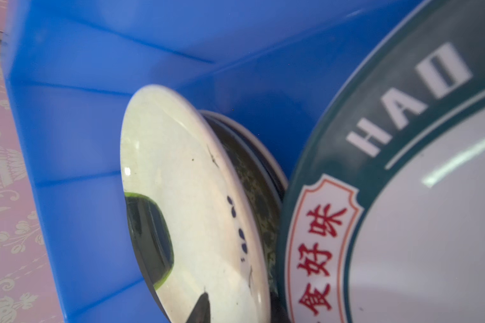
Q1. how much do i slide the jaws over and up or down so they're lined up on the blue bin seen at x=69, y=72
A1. 3.9 inches to the left, then 3.3 inches up

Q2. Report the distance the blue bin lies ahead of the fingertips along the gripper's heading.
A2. 3.3 inches

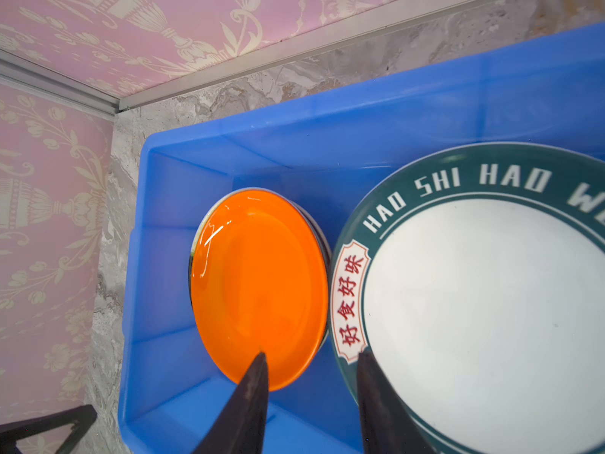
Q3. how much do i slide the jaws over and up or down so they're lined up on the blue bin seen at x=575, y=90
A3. 3.9 inches to the right, then 3.4 inches up

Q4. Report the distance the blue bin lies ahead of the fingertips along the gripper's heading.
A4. 1.6 inches

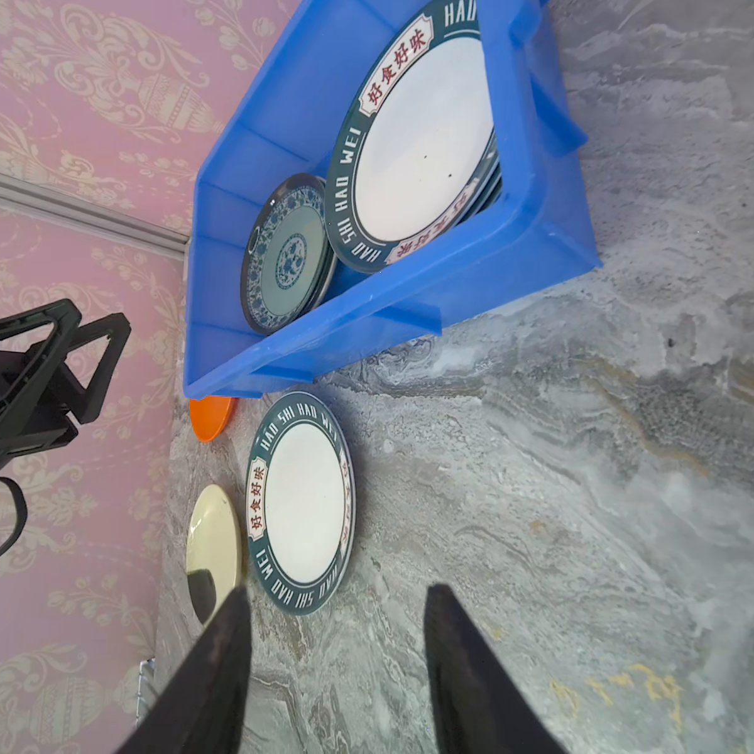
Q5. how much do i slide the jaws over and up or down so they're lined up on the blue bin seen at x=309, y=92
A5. 0.7 inches to the left, then 4.8 inches up

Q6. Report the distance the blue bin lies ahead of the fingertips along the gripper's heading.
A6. 14.6 inches

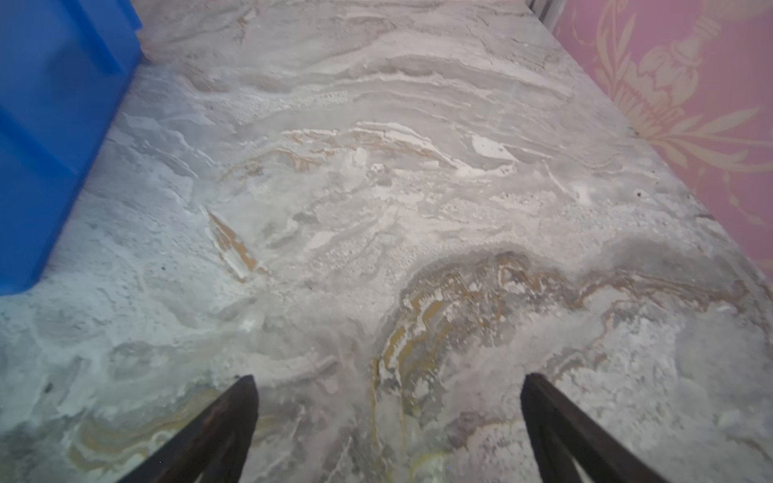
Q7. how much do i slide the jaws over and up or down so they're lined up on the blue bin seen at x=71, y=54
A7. 7.4 inches to the left, then 4.1 inches up

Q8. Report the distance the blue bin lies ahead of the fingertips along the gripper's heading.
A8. 5.1 inches

